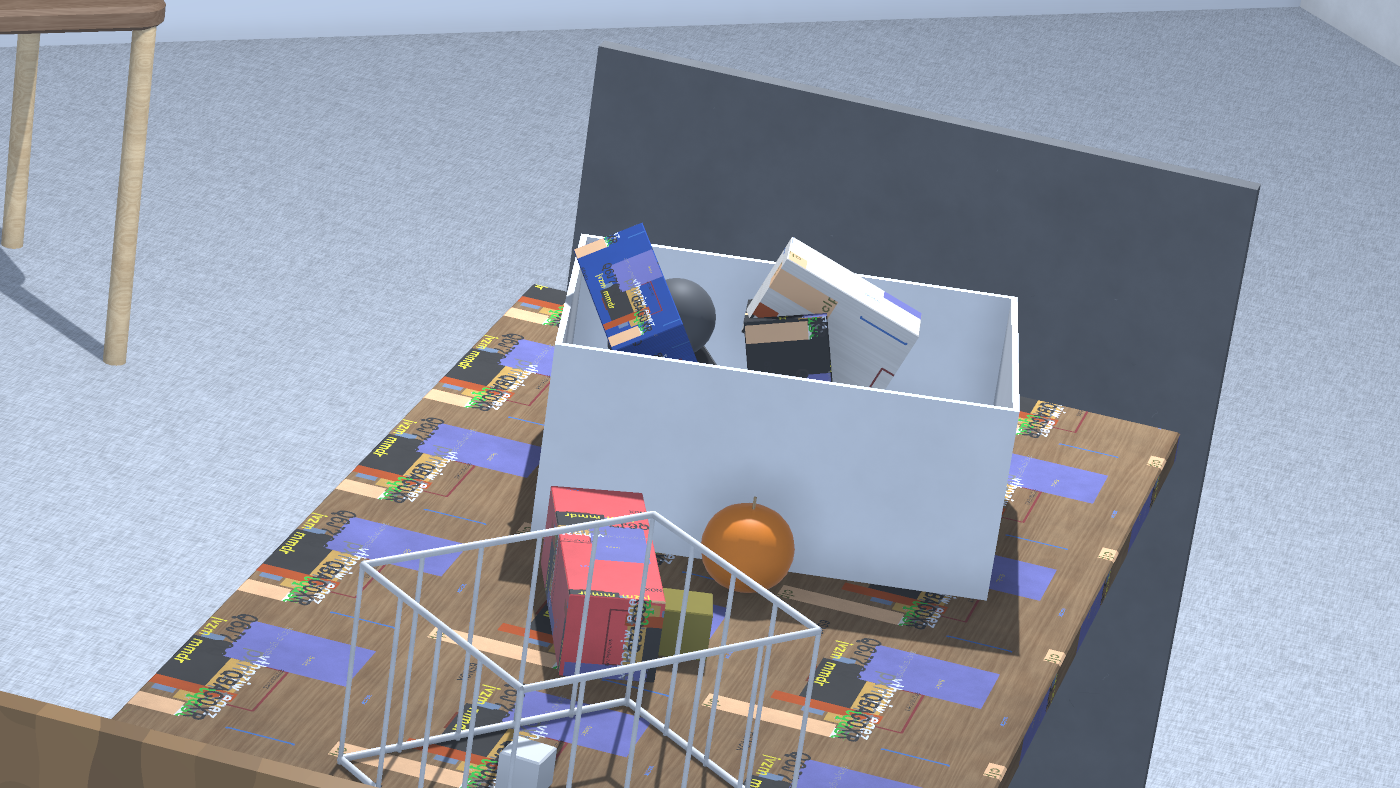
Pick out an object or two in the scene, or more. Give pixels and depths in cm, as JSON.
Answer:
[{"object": "cube", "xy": [692, 622], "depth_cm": 357.6}]

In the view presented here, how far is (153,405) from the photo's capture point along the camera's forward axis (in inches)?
214.42

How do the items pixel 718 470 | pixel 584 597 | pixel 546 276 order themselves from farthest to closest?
pixel 546 276
pixel 718 470
pixel 584 597

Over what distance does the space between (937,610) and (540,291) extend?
2.269 feet

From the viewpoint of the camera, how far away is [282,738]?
132.91 inches

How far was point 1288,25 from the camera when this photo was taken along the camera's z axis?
7485mm

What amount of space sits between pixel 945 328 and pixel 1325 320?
237.8cm

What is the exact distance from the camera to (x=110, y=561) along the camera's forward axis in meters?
5.037

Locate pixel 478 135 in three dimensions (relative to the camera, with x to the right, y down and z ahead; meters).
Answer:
(-0.313, -0.366, 6.474)

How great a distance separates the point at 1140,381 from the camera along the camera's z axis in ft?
14.209

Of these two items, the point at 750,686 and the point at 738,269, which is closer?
the point at 750,686

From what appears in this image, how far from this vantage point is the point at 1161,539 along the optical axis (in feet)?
14.369

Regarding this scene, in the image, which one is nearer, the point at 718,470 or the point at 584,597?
the point at 584,597

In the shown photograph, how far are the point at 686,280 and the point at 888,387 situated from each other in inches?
8.89

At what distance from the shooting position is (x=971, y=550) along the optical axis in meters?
3.750

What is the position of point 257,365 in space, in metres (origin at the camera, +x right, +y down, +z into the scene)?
(-0.542, -0.035, 5.601)

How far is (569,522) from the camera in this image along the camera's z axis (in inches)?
142.85

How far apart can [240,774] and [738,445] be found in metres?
0.786
